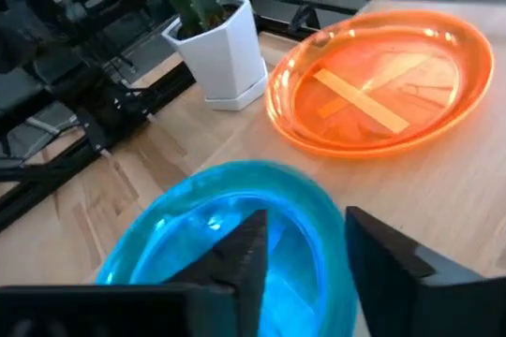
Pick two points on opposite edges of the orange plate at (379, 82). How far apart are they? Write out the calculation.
True span ≈ 15.4 cm
Edge pixels: (266, 100), (492, 67)
Apparent span = √((492 - 266)² + (100 - 67)²) = 228 px
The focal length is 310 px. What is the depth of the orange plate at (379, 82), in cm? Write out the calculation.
Distance = focal length · true span / apparent span = 310 · 15.4 / 228 = 20.9 cm
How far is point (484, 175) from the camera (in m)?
0.166
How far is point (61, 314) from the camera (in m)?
0.036
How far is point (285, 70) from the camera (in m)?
0.261
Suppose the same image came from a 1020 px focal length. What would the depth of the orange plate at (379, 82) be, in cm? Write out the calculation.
Distance = focal length · true span / apparent span = 1020 · 15.4 / 228 = 68.9 cm
